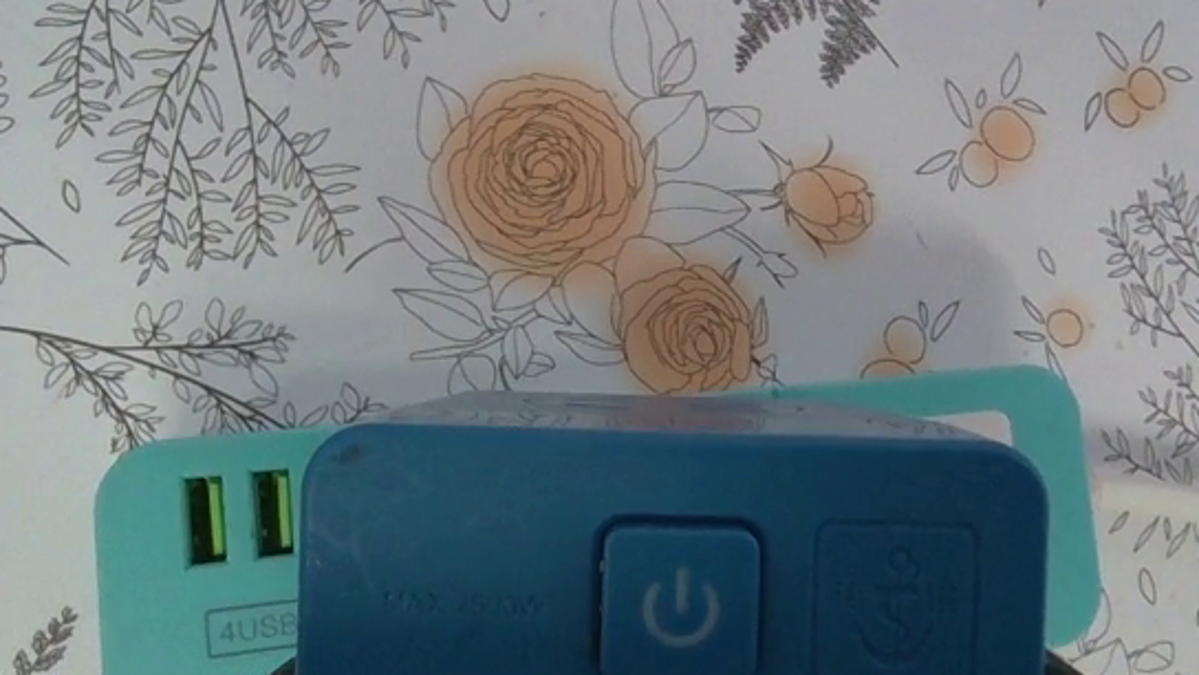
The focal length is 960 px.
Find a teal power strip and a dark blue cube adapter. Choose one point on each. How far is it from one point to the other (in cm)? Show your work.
Teal power strip: pixel (199, 497), depth ≈ 14.2 cm
Dark blue cube adapter: pixel (673, 665), depth ≈ 7.2 cm
Difference across the image ≈ 6.8 cm
Depth difference = 14.2 - 7.2 = 7.0 cm
Distance = √(difference across the image² + depth difference²) = √(6.8² + 7.0²) = 9.8 cm
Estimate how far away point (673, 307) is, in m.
0.185
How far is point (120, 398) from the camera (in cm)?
16.5
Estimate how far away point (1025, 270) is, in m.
0.201
